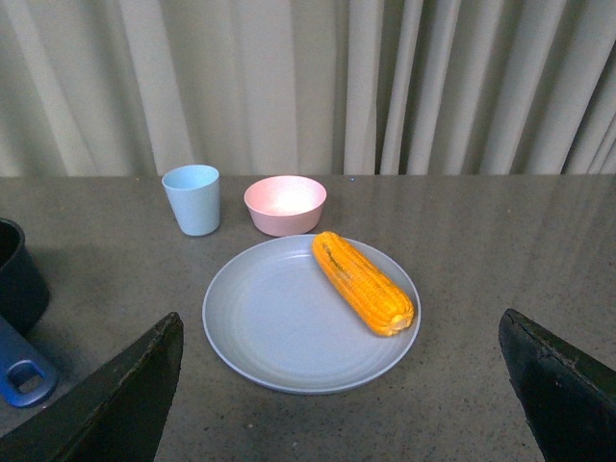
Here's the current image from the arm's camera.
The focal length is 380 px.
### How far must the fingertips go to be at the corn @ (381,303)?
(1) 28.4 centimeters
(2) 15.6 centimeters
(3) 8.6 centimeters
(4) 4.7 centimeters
1

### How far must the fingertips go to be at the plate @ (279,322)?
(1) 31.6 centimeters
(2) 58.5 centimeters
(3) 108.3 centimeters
1

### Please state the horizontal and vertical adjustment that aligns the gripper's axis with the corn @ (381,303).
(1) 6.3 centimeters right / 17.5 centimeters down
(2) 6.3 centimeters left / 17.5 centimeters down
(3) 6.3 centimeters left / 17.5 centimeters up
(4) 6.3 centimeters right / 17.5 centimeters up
1

